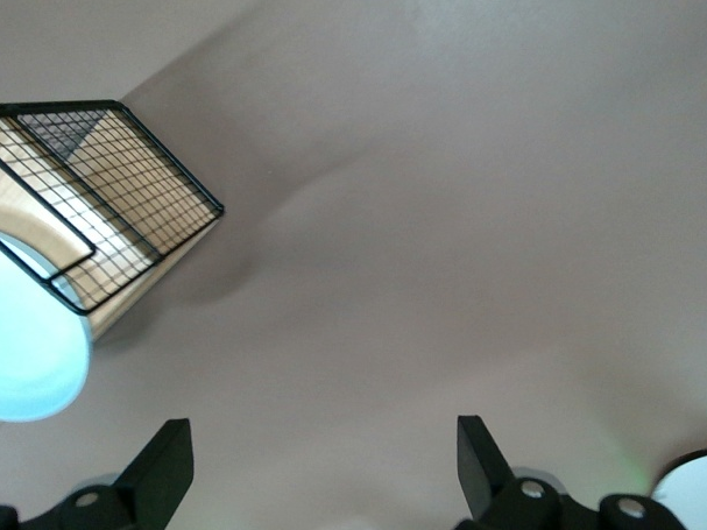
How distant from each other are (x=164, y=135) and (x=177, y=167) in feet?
0.114

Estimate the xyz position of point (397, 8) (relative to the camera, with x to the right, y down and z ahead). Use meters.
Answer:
(0.040, -0.234, 0.407)

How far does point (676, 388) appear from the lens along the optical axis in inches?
20.90

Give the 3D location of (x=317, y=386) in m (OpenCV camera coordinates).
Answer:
(-0.046, 0.155, 0.576)

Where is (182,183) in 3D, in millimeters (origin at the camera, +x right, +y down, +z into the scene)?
(-177, -84, 464)

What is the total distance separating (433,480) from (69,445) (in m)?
0.531

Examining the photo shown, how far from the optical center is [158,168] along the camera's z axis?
0.446m

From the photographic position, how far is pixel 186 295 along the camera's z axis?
1.780 ft

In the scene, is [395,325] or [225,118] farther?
[395,325]

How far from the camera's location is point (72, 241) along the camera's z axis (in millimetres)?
351

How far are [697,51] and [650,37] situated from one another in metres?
0.044

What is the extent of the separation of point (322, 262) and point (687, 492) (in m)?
0.529

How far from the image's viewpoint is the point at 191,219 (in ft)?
1.436

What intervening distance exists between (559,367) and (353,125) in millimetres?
369

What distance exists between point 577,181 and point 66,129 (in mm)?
472

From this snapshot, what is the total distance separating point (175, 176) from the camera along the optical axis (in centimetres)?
46.2

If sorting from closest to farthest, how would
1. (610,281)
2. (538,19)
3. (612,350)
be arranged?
(538,19) → (610,281) → (612,350)

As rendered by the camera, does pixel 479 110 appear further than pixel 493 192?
No

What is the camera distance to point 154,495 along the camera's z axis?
122 millimetres

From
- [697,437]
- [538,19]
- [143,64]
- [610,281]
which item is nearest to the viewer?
[538,19]

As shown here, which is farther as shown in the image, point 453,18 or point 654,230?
point 654,230

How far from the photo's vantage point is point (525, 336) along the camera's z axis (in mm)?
522

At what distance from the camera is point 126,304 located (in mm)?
402
